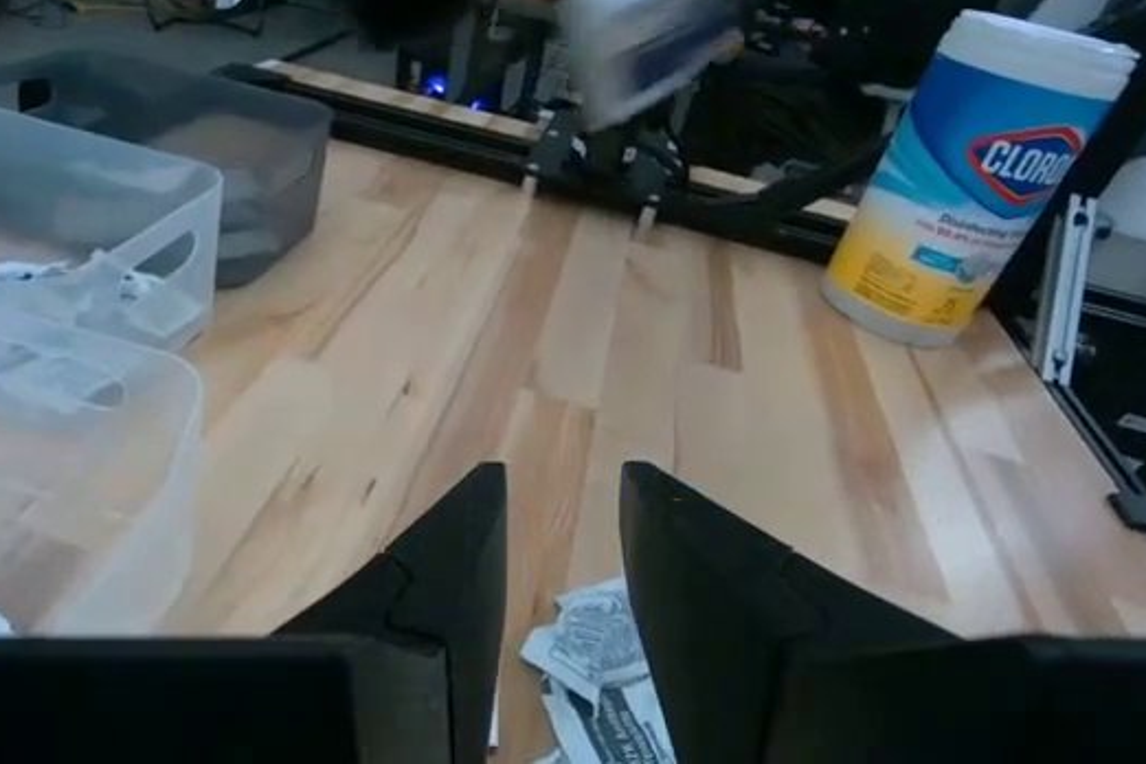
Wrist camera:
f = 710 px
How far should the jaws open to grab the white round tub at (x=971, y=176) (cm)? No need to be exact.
10cm, roughly.
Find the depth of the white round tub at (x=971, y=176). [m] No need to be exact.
It's 0.45m away.
